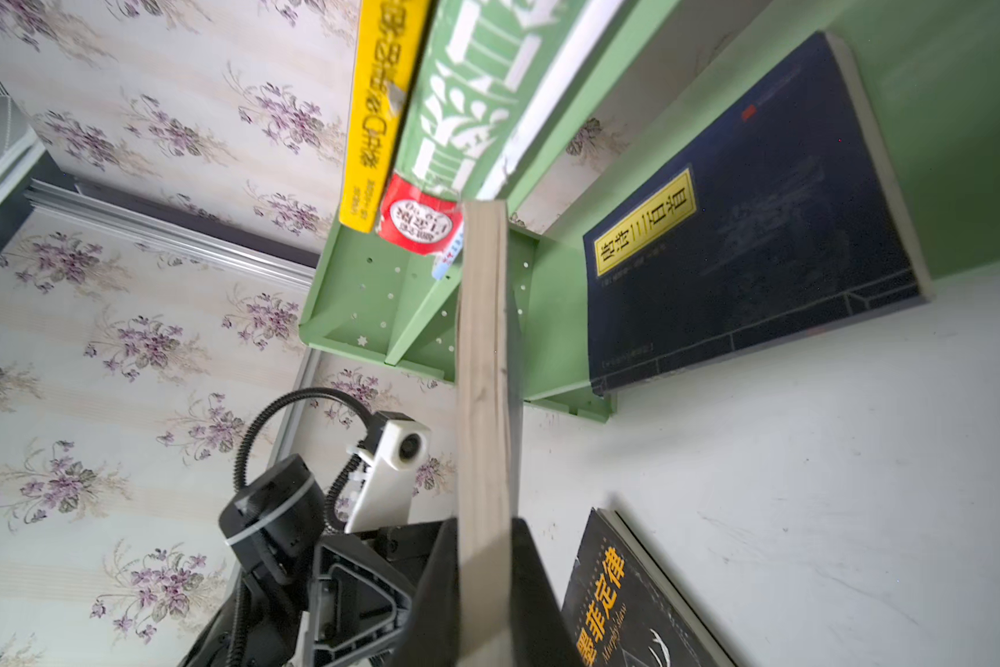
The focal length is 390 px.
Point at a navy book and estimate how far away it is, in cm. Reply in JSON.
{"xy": [761, 244], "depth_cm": 19.6}
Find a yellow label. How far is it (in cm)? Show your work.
Position in the image: (672, 203)
Endpoints: (596, 263), (692, 188)
Size in pixels = sqrt((692 - 596)^2 + (263 - 188)^2) = 122 px
Actual size ≈ 8.9 cm
Distance from the camera = focal length * actual size / size in pixels = 390 * 8.9 / 122 = 28.5 cm
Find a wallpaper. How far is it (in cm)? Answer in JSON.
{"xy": [99, 372], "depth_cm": 69.2}
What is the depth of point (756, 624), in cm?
27.2
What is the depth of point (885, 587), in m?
0.218
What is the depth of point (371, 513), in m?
0.295
